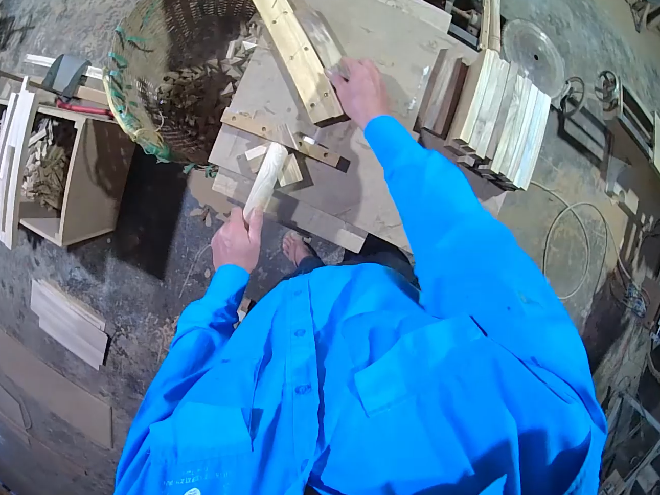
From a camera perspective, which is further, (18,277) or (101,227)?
(18,277)

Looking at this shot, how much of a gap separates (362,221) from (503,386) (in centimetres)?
46.9

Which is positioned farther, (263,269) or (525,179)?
(263,269)

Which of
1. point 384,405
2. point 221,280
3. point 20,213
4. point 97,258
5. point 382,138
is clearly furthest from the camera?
point 97,258

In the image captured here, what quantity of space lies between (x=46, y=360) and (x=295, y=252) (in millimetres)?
2206

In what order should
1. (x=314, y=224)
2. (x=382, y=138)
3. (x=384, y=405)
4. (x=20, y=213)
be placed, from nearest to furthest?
1. (x=384, y=405)
2. (x=382, y=138)
3. (x=314, y=224)
4. (x=20, y=213)

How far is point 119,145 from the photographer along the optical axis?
45.76 inches

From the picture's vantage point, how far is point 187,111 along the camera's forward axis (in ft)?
3.89

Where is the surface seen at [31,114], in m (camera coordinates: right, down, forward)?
(-1.197, -0.570, 0.769)

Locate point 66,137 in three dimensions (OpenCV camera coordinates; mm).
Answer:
(-1277, -562, 1086)

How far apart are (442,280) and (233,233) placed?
0.38 m

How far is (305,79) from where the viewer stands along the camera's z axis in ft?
1.79

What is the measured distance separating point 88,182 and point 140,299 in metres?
0.71

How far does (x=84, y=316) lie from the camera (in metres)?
1.52

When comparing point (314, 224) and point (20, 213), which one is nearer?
point (314, 224)

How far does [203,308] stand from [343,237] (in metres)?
0.32

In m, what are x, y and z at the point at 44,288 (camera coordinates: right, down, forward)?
(-1.930, 0.304, 1.485)

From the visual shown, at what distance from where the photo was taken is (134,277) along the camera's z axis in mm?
1471

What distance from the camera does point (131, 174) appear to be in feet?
4.22

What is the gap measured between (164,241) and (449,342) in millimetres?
1525

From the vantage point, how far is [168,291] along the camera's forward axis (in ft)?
4.88

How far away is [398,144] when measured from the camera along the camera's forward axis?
45.2cm

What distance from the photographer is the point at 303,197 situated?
24.45 inches
